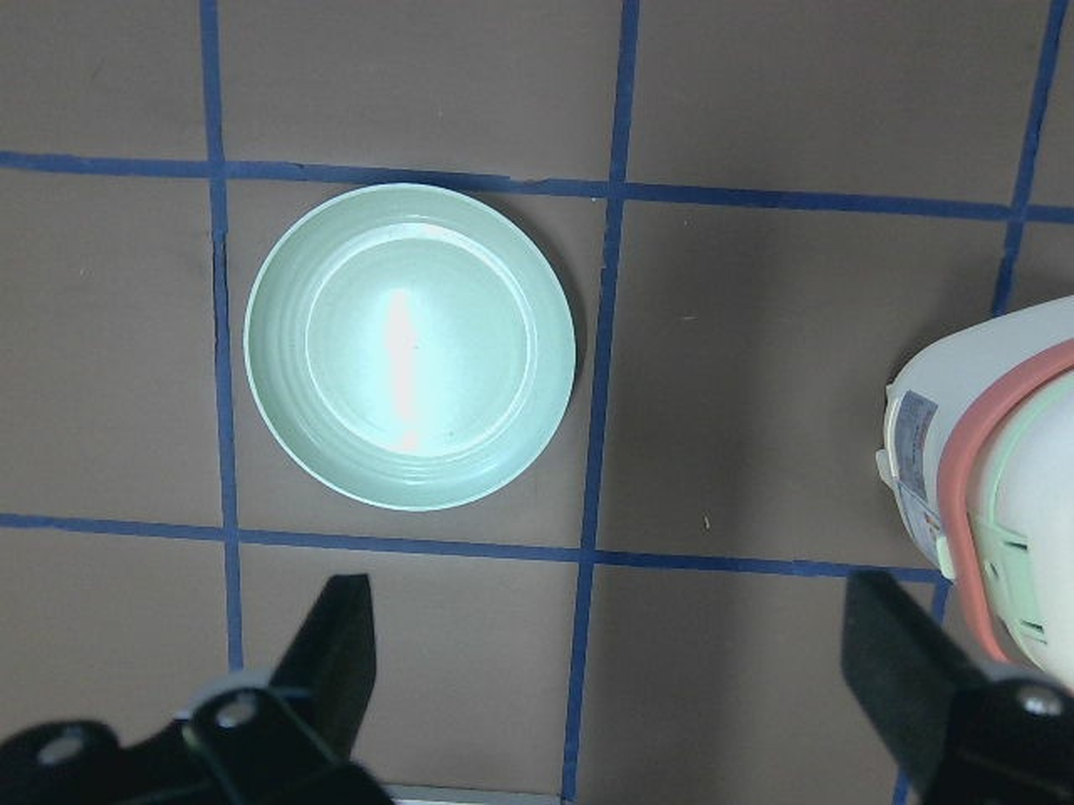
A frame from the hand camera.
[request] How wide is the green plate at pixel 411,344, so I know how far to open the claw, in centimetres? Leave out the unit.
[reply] 20.5
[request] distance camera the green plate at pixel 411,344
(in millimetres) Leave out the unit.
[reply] 487
